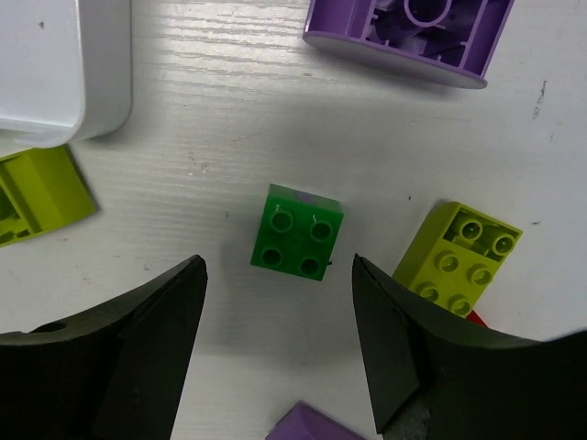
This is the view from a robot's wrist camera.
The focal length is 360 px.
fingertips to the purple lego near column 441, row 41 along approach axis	38 millimetres.
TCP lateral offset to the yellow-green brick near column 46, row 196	90 millimetres left.
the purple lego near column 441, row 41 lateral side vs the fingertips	Right.
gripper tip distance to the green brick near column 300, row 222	21 millimetres.
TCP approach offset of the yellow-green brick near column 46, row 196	14 millimetres.
